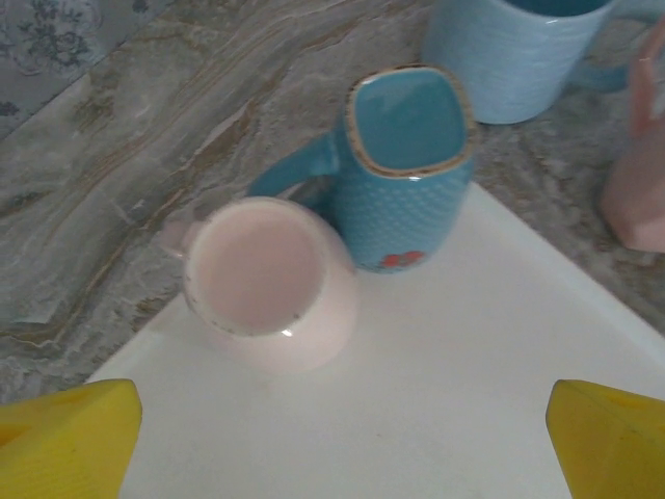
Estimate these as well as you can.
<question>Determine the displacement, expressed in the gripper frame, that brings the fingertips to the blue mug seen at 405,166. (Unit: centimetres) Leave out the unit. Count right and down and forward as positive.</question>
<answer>(2, -3, 9)</answer>
